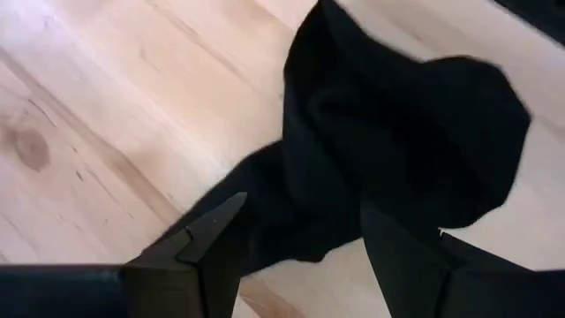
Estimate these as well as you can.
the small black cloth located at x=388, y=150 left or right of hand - Right
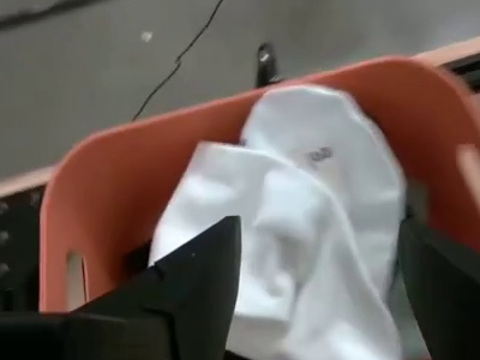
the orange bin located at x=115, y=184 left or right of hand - Left
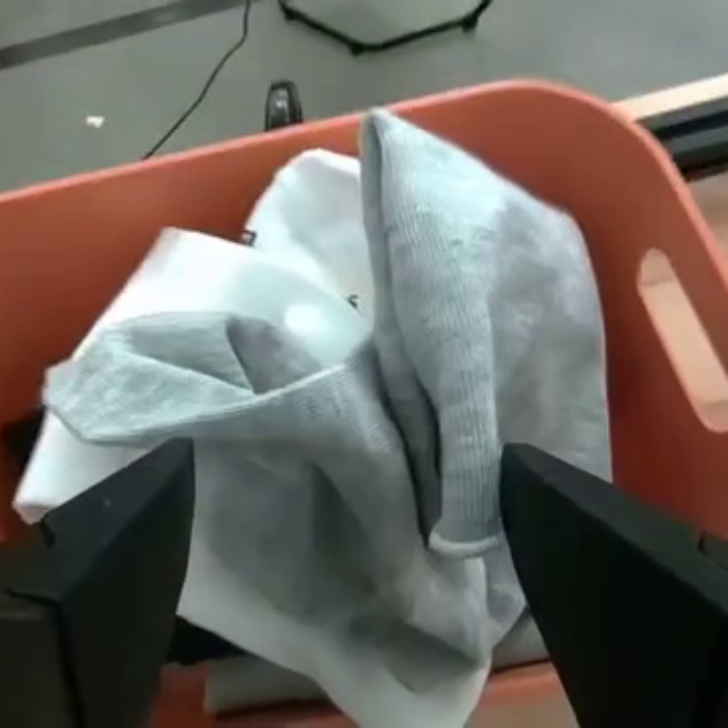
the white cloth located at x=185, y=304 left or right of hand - Left
